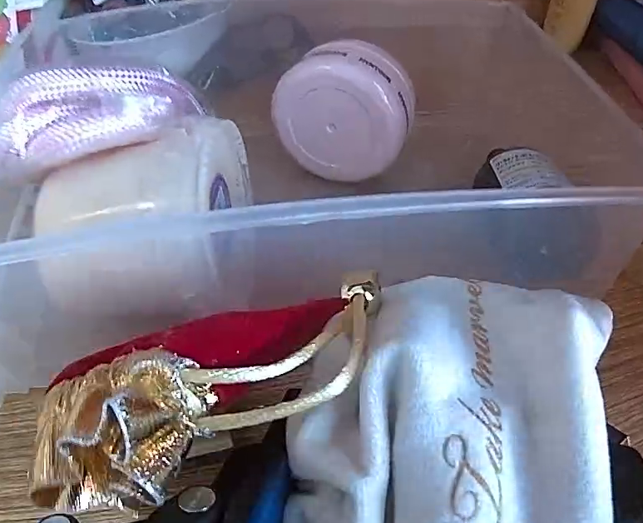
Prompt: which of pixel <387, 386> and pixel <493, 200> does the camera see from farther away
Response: My answer is pixel <493, 200>.

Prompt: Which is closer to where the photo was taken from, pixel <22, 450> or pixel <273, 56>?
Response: That would be pixel <22, 450>.

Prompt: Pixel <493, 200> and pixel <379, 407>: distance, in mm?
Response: 69 millimeters or so.

